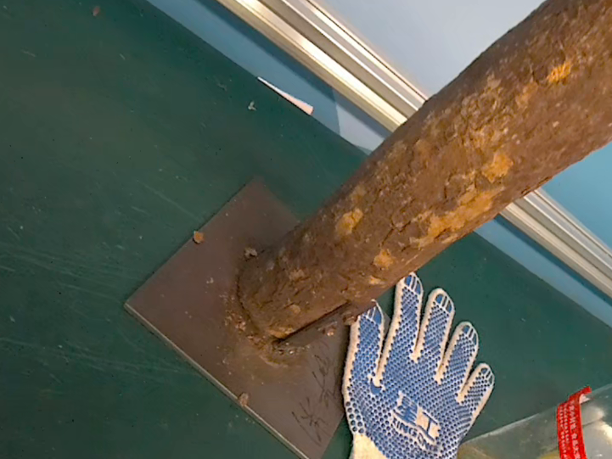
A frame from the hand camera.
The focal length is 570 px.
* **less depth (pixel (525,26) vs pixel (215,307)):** pixel (525,26)
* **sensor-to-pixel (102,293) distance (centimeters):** 34
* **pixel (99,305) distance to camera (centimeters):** 34
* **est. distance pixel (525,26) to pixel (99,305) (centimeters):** 25
